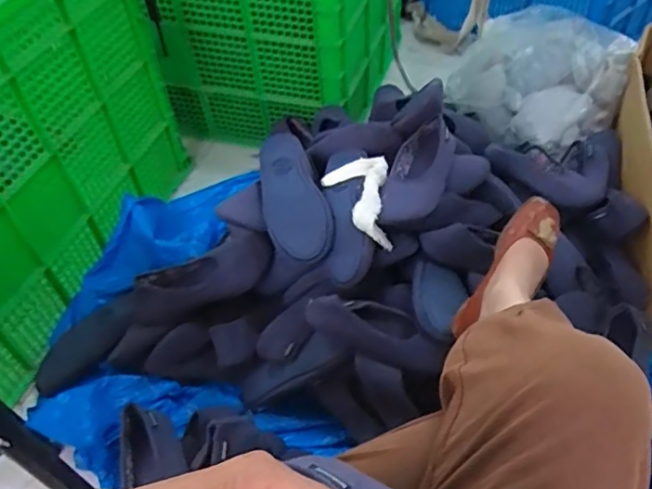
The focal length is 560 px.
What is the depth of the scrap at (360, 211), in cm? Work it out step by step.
Opposite edges: (383, 156), (383, 248)
Physical span parallel to the image plane ≈ 15.0 cm
Span in pixels = 248 − 156 = 92 px
Distance from the camera = focal length × physical span / span in pixels = 560 × 15.0 / 92 = 91.3 cm
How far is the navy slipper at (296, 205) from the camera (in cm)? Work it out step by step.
Opposite edges: (270, 135), (312, 261)
Physical span parallel to the image plane ≈ 22.1 cm
Span in pixels = √((312 − 270)² + (261 − 135)²) = 133 px
Distance from the camera = focal length × physical span / span in pixels = 560 × 22.1 / 133 = 93.1 cm
